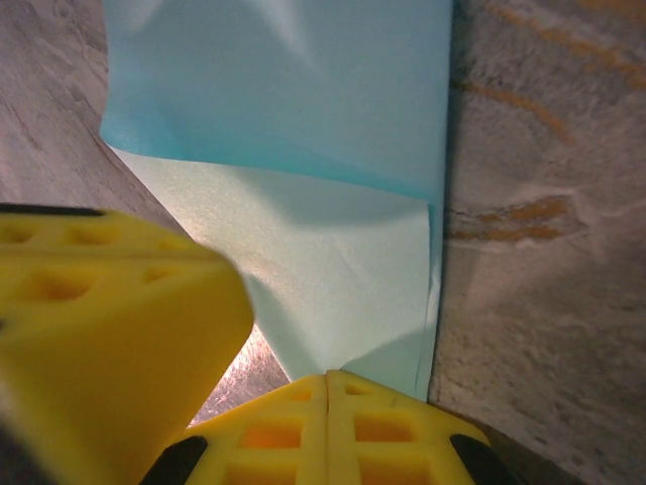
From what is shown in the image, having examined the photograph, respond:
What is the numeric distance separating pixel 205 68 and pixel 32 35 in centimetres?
11.5

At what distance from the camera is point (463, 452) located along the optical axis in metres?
0.059

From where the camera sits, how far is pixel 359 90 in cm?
6.0

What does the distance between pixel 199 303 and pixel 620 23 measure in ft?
0.214

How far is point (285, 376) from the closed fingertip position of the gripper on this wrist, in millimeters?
20

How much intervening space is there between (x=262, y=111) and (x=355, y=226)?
2.9 cm

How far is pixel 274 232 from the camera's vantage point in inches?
3.43

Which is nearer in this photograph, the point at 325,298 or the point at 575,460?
the point at 575,460

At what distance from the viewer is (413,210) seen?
0.061 metres

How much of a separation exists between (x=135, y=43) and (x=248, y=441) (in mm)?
96

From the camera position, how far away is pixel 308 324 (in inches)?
3.59

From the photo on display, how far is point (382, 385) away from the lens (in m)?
0.082

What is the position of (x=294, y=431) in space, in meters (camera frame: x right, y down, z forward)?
(-0.005, 0.034, 0.071)

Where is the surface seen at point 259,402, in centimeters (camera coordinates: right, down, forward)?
(-1.3, 3.1, 7.6)

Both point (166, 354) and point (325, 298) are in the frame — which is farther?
point (325, 298)

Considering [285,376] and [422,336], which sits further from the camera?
[285,376]

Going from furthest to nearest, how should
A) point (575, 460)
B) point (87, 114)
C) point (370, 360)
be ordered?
point (87, 114)
point (370, 360)
point (575, 460)

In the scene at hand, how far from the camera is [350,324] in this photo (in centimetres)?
8.1

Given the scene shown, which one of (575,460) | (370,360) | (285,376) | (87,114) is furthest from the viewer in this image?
(87,114)

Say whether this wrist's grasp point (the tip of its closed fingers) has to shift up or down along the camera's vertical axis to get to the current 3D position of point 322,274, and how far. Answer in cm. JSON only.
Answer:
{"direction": "up", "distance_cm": 2.9}

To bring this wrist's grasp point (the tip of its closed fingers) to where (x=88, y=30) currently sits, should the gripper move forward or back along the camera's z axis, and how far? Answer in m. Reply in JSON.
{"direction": "forward", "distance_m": 0.023}

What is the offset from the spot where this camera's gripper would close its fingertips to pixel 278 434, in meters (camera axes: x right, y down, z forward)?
(-0.010, 0.000, -0.021)

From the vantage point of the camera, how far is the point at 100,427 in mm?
55

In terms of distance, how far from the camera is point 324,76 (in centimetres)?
6.4

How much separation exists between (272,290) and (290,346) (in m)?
0.016

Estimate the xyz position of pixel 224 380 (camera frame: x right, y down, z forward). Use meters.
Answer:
(-0.036, 0.049, 0.140)
